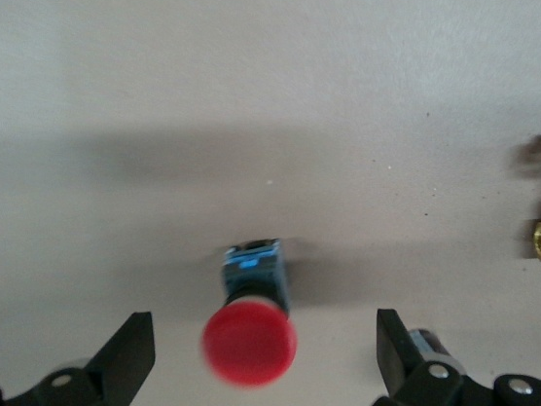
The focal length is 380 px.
the red button @ (x=250, y=337) width = 1.5 inches
the red button @ (x=250, y=337) range from camera = 5.8 inches
